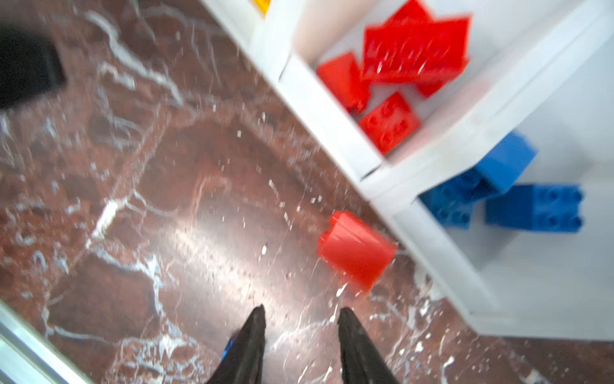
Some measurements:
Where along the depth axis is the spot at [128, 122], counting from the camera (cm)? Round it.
Estimated at 19 centimeters.
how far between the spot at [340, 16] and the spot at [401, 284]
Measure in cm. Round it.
About 21 centimeters apart.
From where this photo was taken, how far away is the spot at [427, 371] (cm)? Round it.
I'd estimate 19 centimeters.
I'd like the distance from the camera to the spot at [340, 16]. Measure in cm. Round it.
It's roughly 16 centimeters from the lens.
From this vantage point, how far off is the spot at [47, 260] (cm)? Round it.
Somewhere near 19 centimeters.
